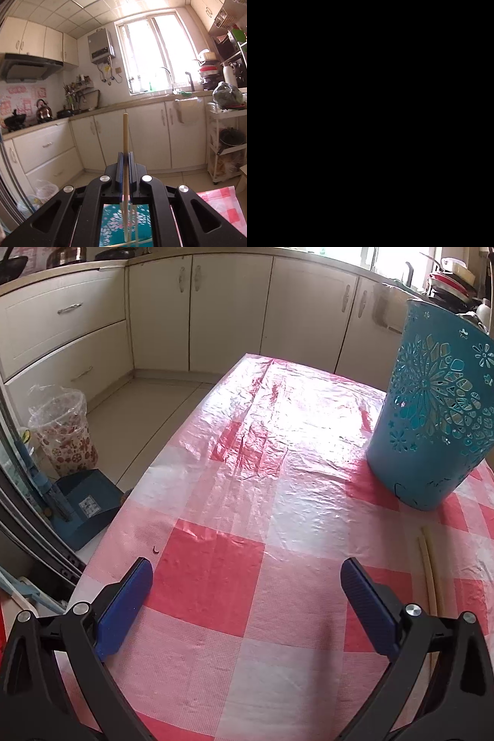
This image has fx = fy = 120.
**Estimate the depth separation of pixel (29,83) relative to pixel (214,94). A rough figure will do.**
0.59 meters

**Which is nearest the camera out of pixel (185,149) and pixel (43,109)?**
pixel (185,149)

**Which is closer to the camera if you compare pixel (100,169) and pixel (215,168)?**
pixel (215,168)

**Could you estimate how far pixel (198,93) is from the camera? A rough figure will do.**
0.82 meters

